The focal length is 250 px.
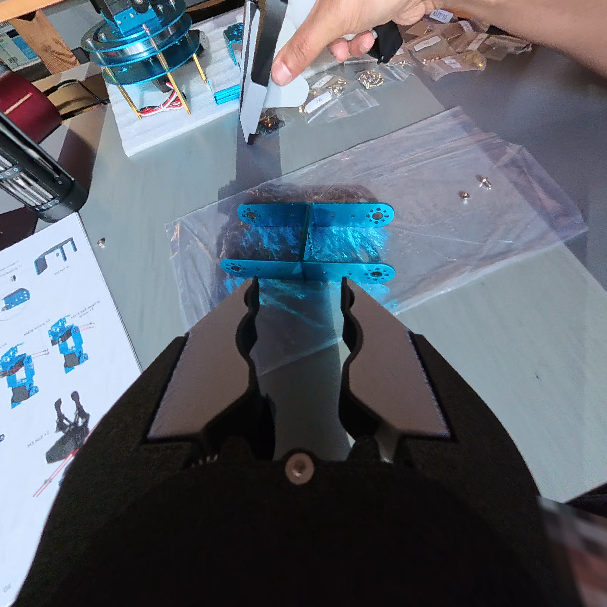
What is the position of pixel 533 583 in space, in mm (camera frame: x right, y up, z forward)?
(35, -43, 39)

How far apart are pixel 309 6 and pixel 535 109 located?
224 mm

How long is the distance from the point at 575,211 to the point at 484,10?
17.6 centimetres

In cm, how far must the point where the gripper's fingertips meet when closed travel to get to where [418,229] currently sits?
11.5

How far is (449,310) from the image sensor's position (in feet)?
0.569

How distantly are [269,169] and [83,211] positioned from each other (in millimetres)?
206

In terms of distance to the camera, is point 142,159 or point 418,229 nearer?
point 418,229

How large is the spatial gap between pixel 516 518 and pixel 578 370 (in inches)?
6.12

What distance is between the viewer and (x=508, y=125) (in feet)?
0.779

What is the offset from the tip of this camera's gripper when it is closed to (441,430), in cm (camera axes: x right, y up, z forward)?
(3.4, -4.6, -9.0)

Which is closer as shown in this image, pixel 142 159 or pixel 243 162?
pixel 243 162

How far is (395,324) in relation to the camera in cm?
9.8

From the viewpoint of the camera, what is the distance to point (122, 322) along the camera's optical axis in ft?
0.677

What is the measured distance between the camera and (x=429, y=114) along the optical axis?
0.853ft

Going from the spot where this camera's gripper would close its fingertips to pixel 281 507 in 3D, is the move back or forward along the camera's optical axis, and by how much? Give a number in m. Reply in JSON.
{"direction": "back", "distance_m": 0.106}

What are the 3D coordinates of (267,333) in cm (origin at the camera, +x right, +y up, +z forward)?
(-2.6, -2.2, 18.5)

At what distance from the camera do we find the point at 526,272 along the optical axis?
6.96 inches

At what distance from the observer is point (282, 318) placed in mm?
188

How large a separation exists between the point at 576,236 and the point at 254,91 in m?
0.280

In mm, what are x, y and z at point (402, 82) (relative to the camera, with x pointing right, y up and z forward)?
(112, 251, 289)

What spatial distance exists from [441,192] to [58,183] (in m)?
0.367

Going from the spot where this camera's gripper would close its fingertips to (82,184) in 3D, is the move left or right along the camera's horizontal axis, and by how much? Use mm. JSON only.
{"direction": "left", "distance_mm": 245}

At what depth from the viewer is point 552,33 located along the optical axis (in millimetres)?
198

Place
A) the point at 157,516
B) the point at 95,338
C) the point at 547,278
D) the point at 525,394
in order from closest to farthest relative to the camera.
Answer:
1. the point at 157,516
2. the point at 525,394
3. the point at 547,278
4. the point at 95,338

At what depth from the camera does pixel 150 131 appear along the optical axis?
12.38 inches

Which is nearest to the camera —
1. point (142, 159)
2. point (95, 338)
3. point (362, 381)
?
point (362, 381)

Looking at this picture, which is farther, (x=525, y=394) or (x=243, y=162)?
(x=243, y=162)
